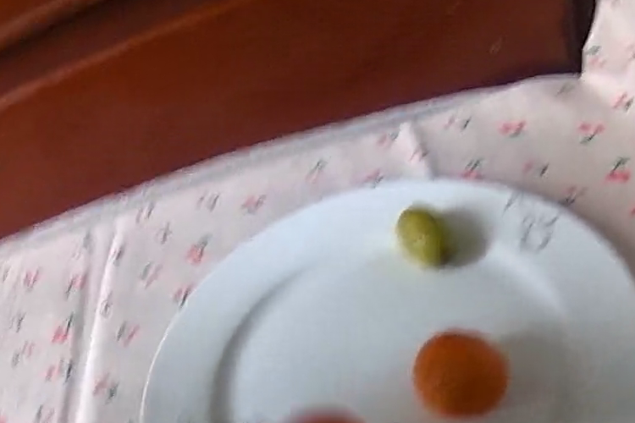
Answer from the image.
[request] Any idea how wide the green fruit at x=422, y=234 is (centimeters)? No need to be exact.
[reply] About 2 centimeters
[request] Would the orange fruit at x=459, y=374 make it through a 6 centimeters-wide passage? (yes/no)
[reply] Yes
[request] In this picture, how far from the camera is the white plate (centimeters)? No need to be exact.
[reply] About 23 centimeters
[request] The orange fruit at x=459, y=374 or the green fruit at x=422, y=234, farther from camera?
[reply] The green fruit
